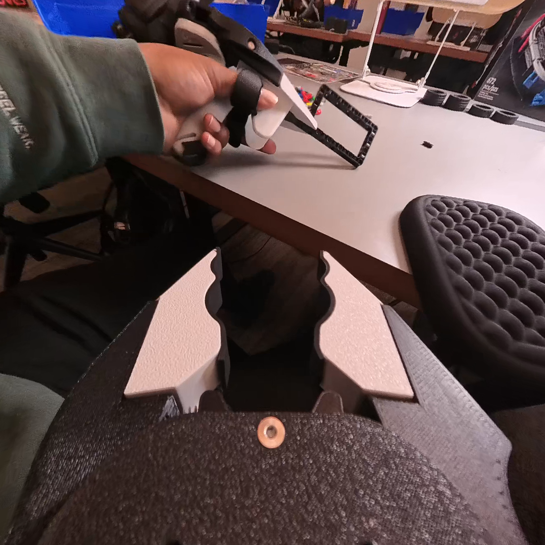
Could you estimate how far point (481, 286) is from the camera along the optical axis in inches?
6.22

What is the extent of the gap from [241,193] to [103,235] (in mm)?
1006

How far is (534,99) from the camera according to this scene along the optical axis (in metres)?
0.502

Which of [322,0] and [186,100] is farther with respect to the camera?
[322,0]

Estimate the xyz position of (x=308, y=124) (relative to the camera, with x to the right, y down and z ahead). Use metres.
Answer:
(0.041, -0.168, 0.260)

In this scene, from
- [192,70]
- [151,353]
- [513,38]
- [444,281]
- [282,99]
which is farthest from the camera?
[513,38]

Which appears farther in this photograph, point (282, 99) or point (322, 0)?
point (322, 0)

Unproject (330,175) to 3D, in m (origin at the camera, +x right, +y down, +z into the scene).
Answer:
(0.070, -0.117, 0.276)

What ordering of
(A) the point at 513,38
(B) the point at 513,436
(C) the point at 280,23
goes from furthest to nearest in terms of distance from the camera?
(C) the point at 280,23
(B) the point at 513,436
(A) the point at 513,38

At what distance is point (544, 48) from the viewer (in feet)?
1.526

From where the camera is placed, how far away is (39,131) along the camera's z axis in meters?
0.159

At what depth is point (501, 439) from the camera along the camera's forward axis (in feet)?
0.489

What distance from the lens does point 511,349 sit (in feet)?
0.432

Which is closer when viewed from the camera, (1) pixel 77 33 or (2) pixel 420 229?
(2) pixel 420 229

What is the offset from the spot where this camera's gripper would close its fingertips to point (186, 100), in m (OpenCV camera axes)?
(-0.072, -0.131, 0.040)

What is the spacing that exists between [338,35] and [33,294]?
2079 millimetres

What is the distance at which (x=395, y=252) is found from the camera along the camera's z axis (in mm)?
200

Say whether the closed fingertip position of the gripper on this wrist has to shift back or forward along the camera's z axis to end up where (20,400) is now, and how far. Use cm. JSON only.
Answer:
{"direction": "forward", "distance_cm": 2.3}

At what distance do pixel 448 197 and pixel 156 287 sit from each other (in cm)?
34.2

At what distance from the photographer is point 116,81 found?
0.562 feet

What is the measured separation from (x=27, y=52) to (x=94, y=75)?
0.112ft

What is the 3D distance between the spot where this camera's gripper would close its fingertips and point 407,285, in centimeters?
12.2

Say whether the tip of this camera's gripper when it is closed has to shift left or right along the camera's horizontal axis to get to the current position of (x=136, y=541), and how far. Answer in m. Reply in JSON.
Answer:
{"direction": "left", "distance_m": 0.022}

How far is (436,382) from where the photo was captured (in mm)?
64

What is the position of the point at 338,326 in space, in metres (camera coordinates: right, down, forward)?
(0.024, 0.019, 0.081)

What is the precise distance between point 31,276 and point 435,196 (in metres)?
1.347

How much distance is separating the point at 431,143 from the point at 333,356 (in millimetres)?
447
